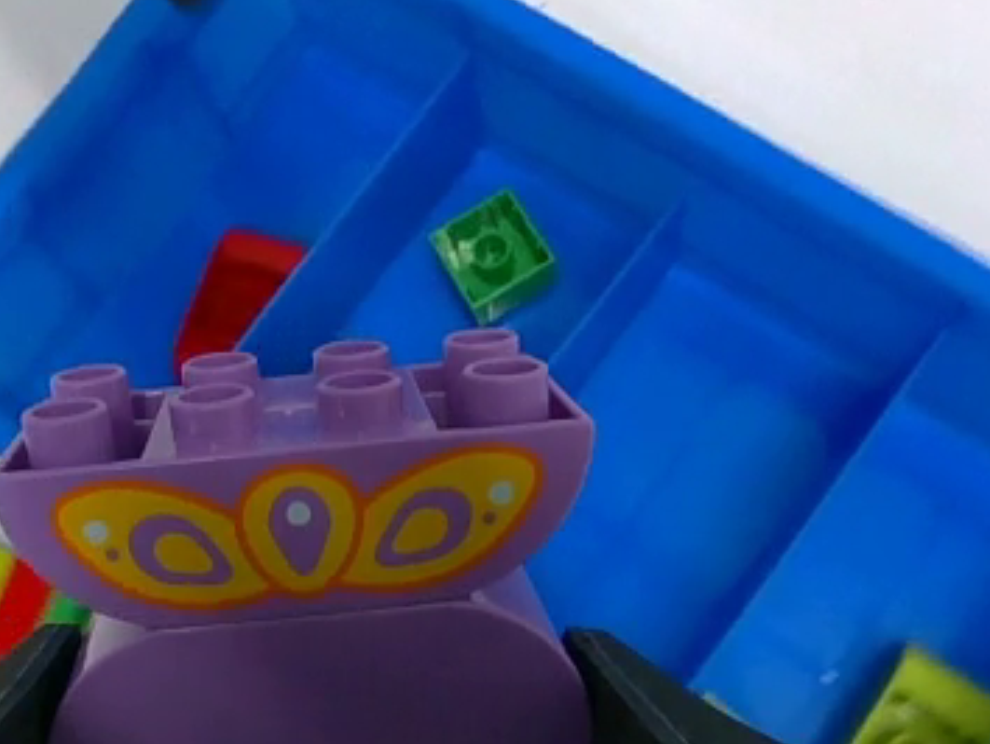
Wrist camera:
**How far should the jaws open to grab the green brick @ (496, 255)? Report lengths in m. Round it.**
0.03

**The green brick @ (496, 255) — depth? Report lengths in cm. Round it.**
37

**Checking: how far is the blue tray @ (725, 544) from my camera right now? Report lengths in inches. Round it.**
14

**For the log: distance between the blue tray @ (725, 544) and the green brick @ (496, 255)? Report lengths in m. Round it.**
0.12

